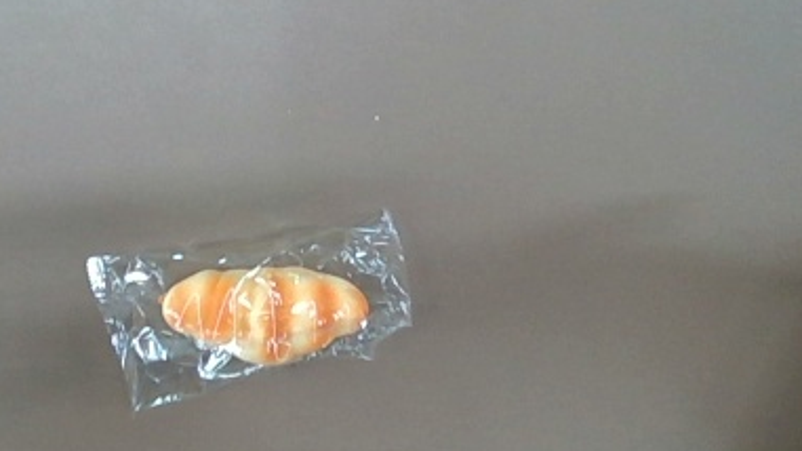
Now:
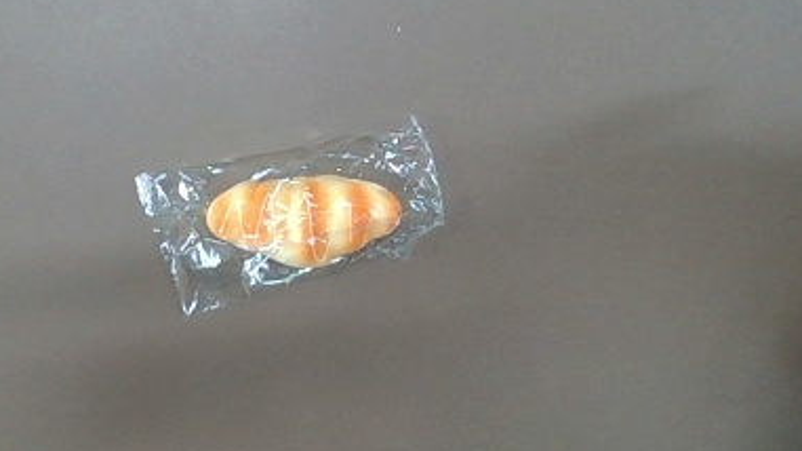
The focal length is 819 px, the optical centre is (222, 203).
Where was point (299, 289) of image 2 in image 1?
[257, 383]
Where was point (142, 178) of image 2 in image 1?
[95, 261]
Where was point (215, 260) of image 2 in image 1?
[170, 353]
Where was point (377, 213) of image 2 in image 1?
[344, 314]
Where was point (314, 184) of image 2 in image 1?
[280, 280]
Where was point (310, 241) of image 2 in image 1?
[272, 341]
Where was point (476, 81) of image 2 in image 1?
[453, 176]
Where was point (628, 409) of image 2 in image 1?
out of view
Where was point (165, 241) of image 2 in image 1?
[117, 333]
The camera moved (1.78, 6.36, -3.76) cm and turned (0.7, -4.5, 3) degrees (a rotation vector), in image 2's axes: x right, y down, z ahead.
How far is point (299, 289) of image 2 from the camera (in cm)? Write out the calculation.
In image 1: (257, 383)
Lens distortion: small
Corrected for the turn = (257, 383) rotated by (-0.7, 4.5, -3) degrees = (332, 391)
Shift in y = 391 - 289 = 102 px
Pixels from centre = 391 - 203 = 188 px
Depth = (focal length * move down - pixels from centre * move ahead) / shift = (819 * 6.36 - 188 * (-3.76)) / 102 = (5208.84 - (-706.88)) / 102 = 5915.72 / 102 = 58.0 cm
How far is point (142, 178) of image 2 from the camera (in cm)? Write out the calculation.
In image 1: (95, 261)
Lens distortion: small
Corrected for the turn = (95, 261) rotated by (-0.7, 4.5, -3) degrees = (164, 275)
Shift in y = 275 - 178 = 97 px
Pixels from centre = 275 - 203 = 72 px
Depth = (focal length * move down - pixels from centre * move ahead) / shift = (819 * 6.36 - 72 * (-3.76)) / 97 = (5208.84 - (-270.72)) / 97 = 5479.56 / 97 = 56.5 cm
